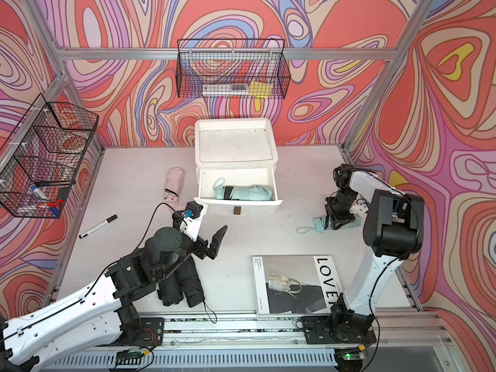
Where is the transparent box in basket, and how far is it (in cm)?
(210, 89), 83.4 cm
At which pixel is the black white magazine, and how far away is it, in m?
(283, 285), 0.797 m
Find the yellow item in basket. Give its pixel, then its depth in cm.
(258, 88), 92.4 cm
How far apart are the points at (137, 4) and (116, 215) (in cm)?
72.8
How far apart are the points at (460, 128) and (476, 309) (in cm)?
46.6
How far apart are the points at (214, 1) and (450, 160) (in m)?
0.832
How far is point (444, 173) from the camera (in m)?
0.742
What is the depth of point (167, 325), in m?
0.768
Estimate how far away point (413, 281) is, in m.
0.868
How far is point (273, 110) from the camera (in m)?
1.129
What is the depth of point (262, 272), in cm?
81.8
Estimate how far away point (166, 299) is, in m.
0.780
